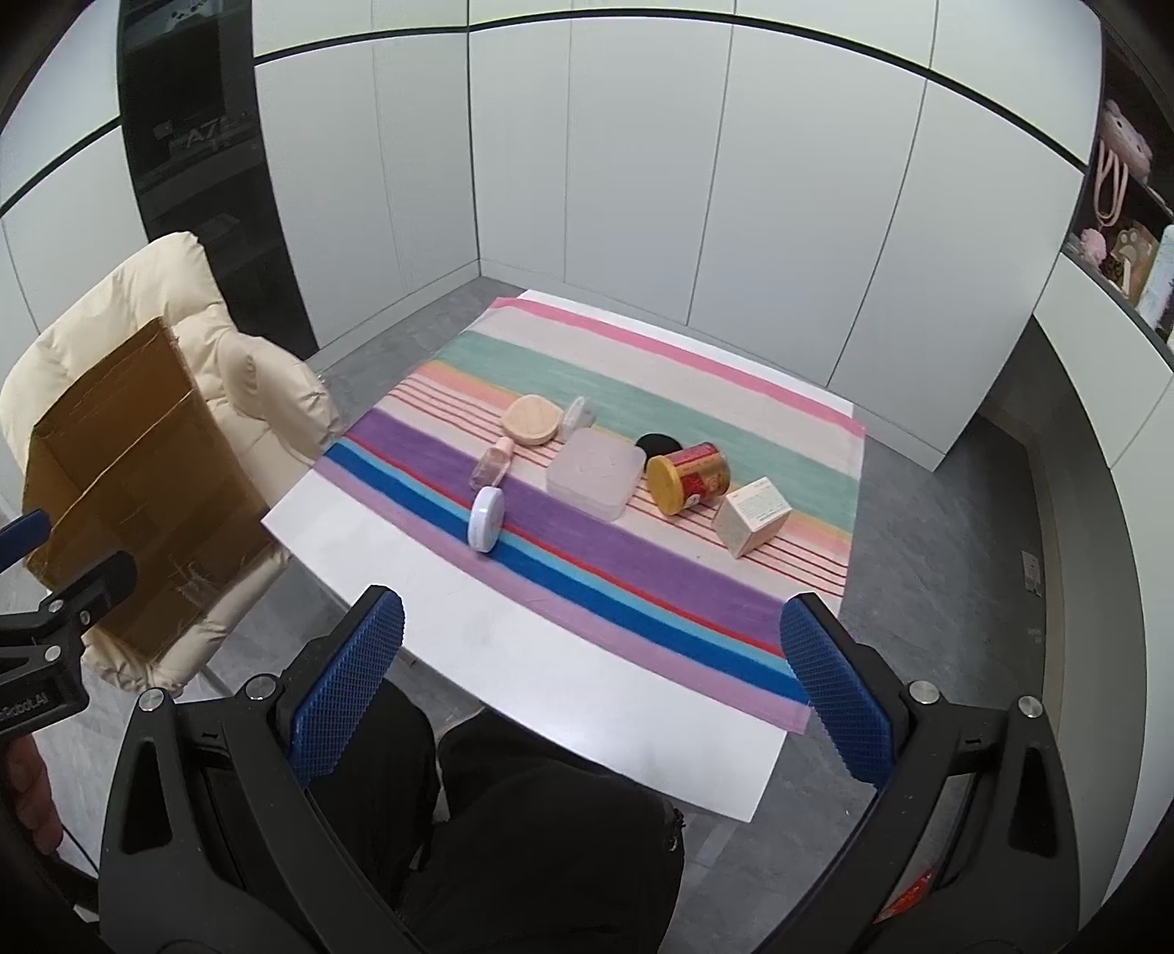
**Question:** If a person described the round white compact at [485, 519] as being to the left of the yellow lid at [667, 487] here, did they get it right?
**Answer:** yes

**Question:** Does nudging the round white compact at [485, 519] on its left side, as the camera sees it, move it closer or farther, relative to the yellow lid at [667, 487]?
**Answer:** closer

